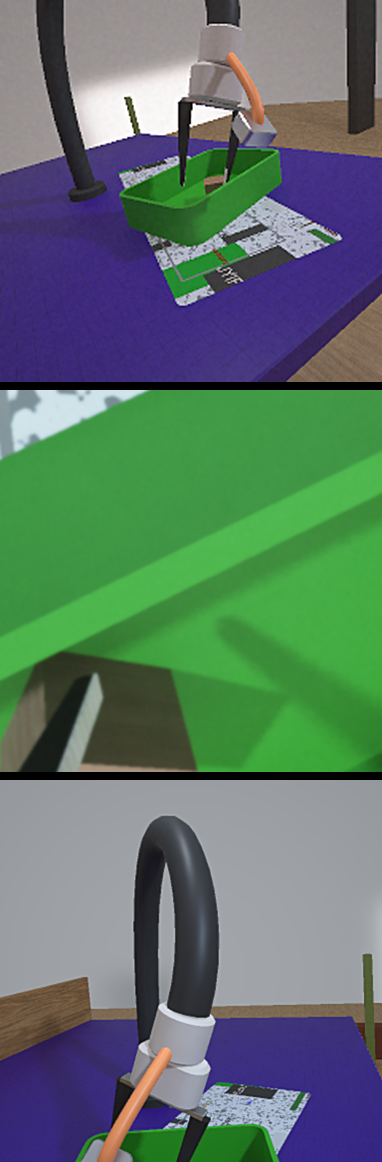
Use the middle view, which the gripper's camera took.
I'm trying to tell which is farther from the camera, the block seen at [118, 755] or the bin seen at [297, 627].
The bin
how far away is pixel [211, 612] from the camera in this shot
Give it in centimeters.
16.7 cm
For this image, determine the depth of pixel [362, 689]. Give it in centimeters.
20.3 cm
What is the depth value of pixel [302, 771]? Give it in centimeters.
22.4 cm
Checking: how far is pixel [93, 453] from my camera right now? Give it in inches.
4.6 in
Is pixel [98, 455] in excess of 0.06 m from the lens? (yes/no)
Yes
